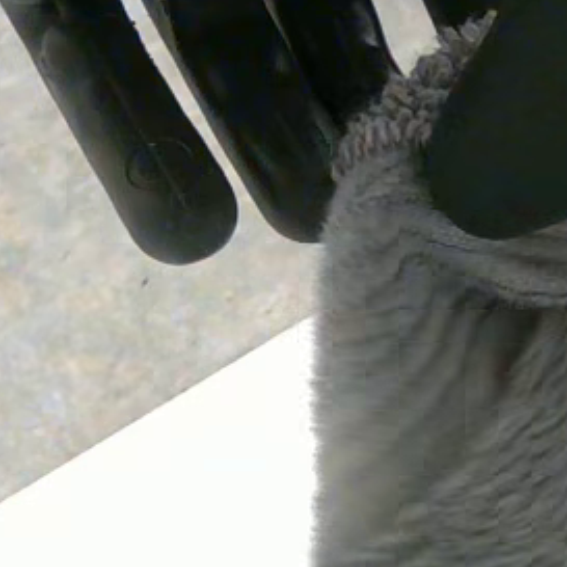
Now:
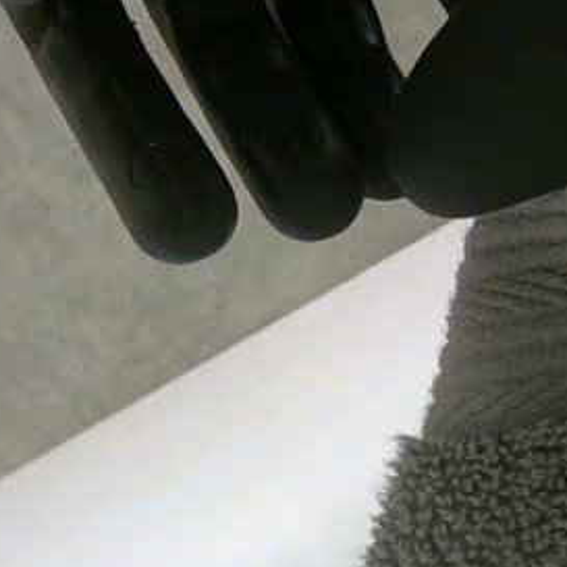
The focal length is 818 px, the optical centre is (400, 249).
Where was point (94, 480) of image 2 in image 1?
[70, 510]
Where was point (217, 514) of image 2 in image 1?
[174, 540]
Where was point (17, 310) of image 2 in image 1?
[1, 351]
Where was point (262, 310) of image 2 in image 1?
[234, 344]
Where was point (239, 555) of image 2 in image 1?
out of view
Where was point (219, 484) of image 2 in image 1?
[179, 512]
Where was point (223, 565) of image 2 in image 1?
out of view
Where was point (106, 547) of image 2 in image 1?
out of view
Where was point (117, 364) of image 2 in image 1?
[97, 399]
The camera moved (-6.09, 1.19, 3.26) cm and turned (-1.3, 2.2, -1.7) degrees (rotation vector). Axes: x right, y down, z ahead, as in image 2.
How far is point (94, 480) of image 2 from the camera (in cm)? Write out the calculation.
Match in image 1: (70, 510)
Lens distortion: small
Corrected for the turn = (70, 510) rotated by (1.3, -2.2, 1.7) degrees = (28, 483)
Shift in x = 28 − 94 = -66 px
Pixels from centre = 28 − 400 = -372 px
Depth = (focal length × move right − pixels from centre × move ahead) ÷ shift = (818 × (-6.09) − (-372) × 3.26) ÷ (-66) = (-4981.62 − (-1212.72)) ÷ (-66) = -3768.9 ÷ (-66) = 57.1 cm
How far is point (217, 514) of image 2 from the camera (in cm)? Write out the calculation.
Match in image 1: (174, 540)
Lens distortion: small
Corrected for the turn = (174, 540) rotated by (1.3, -2.2, 1.7) degrees = (133, 515)
Shift in x = 133 − 217 = -84 px
Pixels from centre = 133 − 400 = -267 px
Depth = (focal length × move right − pixels from centre × move ahead) ÷ shift = (818 × (-6.09) − (-267) × 3.26) ÷ (-84) = (-4981.62 − (-870.42)) ÷ (-84) = -4111.2 ÷ (-84) = 48.9 cm
